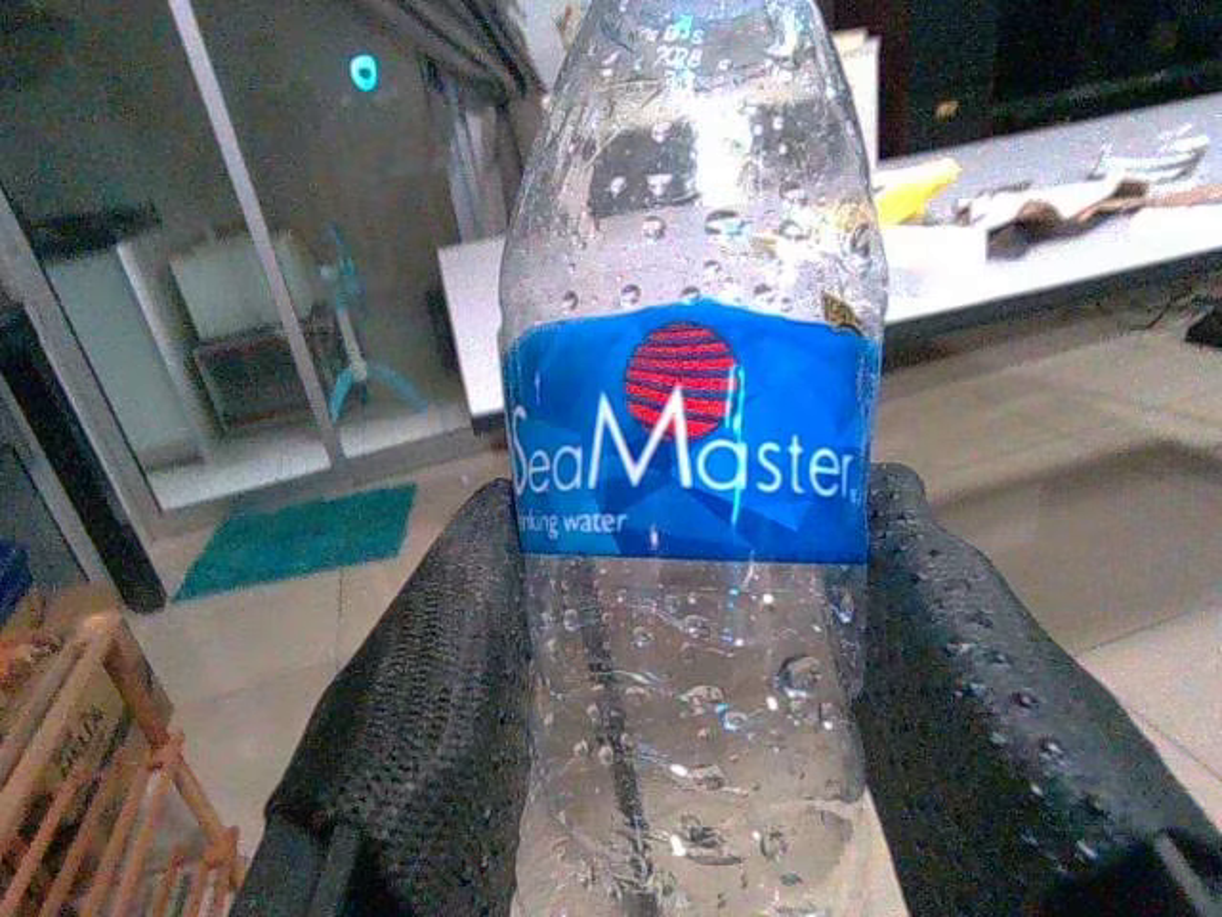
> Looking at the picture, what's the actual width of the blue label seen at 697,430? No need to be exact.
about 25 mm
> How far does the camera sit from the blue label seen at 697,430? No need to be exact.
about 76 mm
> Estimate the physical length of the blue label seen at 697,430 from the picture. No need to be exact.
about 40 mm
